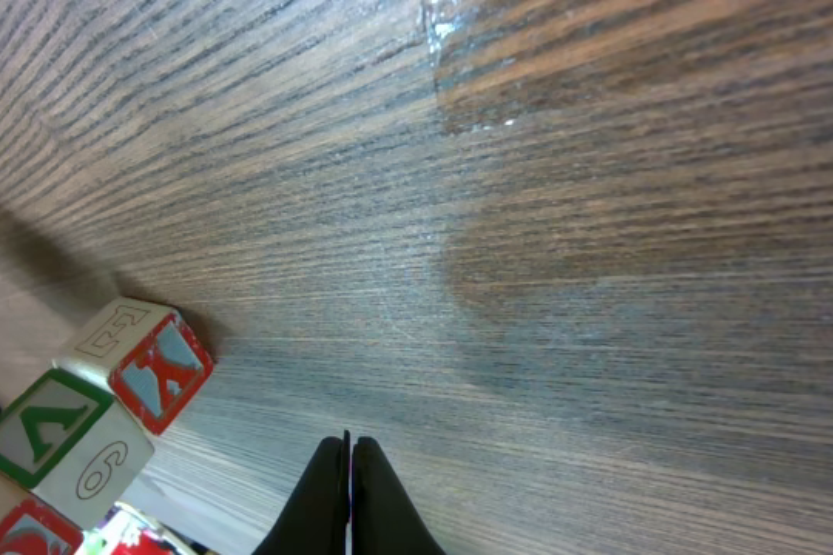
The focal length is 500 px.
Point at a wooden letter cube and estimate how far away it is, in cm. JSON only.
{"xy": [65, 441], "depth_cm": 13.1}
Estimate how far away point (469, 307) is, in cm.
9.2
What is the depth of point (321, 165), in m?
0.086
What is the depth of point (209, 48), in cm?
8.1
